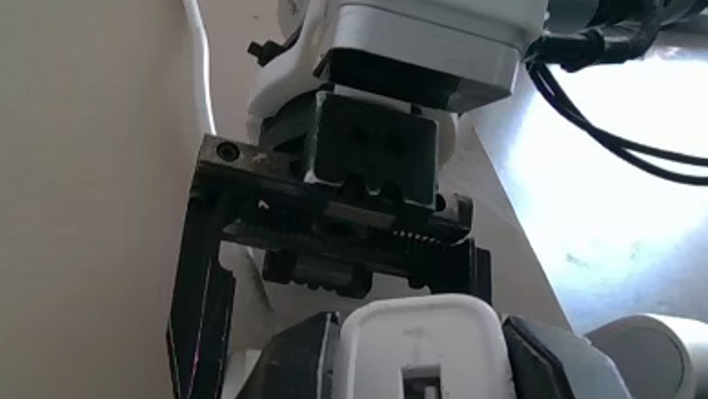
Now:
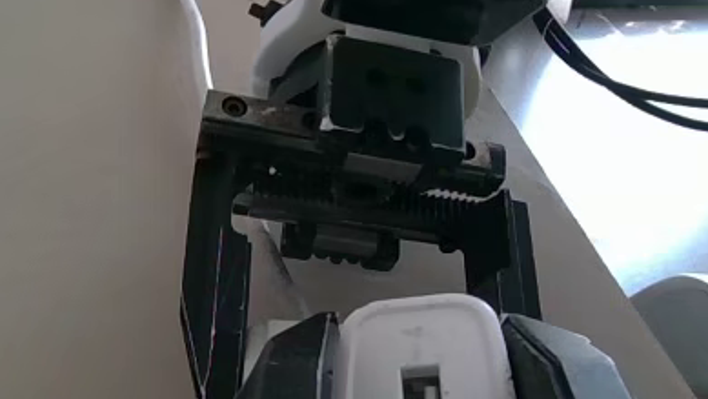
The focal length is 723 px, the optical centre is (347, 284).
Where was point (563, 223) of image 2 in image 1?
[530, 267]
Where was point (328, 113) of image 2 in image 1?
[312, 167]
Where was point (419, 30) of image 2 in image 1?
[401, 95]
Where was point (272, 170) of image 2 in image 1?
[260, 203]
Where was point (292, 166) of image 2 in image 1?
[278, 202]
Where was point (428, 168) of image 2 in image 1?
[401, 219]
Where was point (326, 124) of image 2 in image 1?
[310, 177]
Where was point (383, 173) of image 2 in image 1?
[364, 222]
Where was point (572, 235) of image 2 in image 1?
[537, 280]
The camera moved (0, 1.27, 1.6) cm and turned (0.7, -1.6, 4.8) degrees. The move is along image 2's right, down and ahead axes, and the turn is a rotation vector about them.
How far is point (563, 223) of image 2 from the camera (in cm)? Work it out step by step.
Match in image 1: (530, 267)
Lens distortion: small
Without the rotation = (530, 267) rotated by (-0.7, 1.6, -4.8) degrees = (550, 260)
Shift in y = 260 - 223 = 37 px
Pixels from centre = 260 - 284 = -24 px
Depth = (focal length * move down - pixels from centre * move ahead) / shift = (723 * 1.27 - (-24) * 1.6) / 37 = (918.21 - (-38.4)) / 37 = 956.61 / 37 = 25.9 cm
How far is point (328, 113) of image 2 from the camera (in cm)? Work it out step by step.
Match in image 1: (312, 167)
Lens distortion: small
Without the rotation = (312, 167) rotated by (-0.7, 1.6, -4.8) degrees = (323, 179)
Shift in y = 179 - 113 = 66 px
Pixels from centre = 179 - 284 = -105 px
Depth = (focal length * move down - pixels from centre * move ahead) / shift = (723 * 1.27 - (-105) * 1.6) / 66 = (918.21 - (-168)) / 66 = 1086.21 / 66 = 16.5 cm
